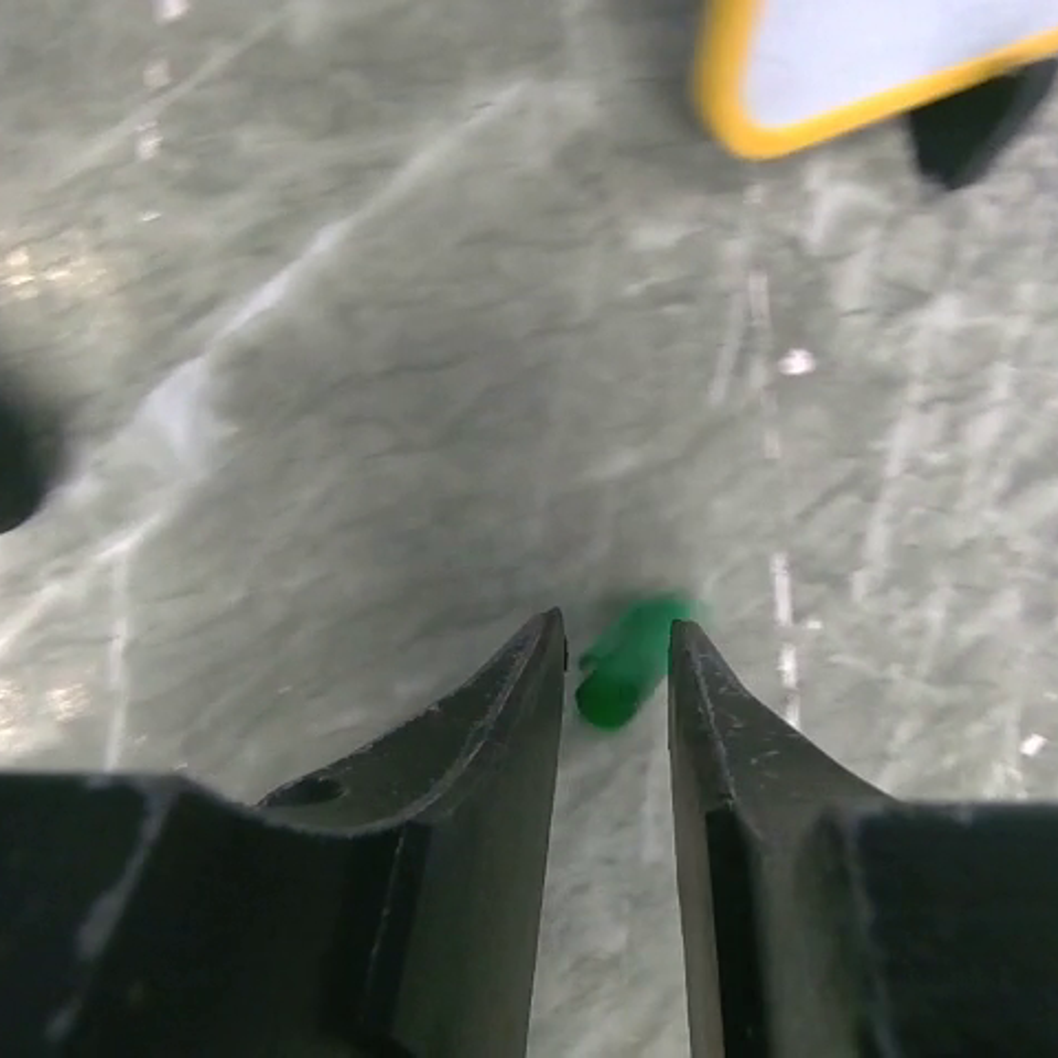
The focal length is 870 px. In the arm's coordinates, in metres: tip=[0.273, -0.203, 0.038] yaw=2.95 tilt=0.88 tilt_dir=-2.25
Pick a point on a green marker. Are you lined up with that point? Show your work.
Green marker: at (627, 662)
Going straight down, the gripper lands at: (555, 606)
Gap right in the image ≈ 0.010 m
Gap up in the image ≈ -0.010 m
Image right, in the arm's axes = (cos(yaw), sin(yaw)) = (cos(2.95), sin(2.95)) = (-0.982, 0.190)
Image up, in the arm's axes = (-sin(yaw), cos(yaw)) = (-0.190, -0.982)
Move = gap right * image right + gap up * image up = 0.010 * (-0.982, 0.190) + (-0.010) * (-0.190, -0.982) = (-0.008, 0.012) m
New position = tip + move = (0.273, -0.203) + (-0.008, 0.012) = (0.265, -0.191) m
Length of the move = sqrt((-0.008)^2 + 0.012^2) = 0.014 m
Lined up (within 0.02 m)? 0.014 < 0.02, so yes
